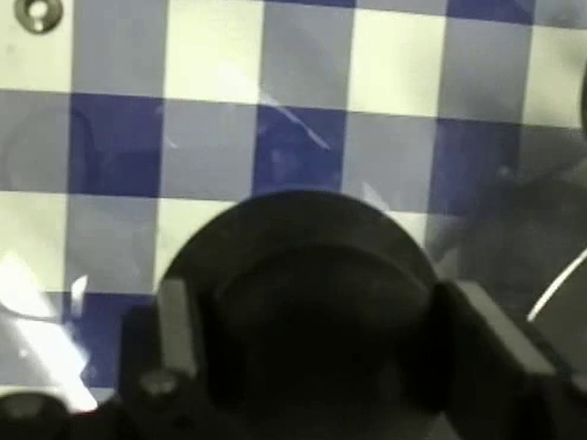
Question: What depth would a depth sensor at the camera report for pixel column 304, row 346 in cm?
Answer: 15.4

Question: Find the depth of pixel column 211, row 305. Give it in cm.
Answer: 15.6

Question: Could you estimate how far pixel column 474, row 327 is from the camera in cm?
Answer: 15.3

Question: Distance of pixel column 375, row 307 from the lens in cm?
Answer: 15.6

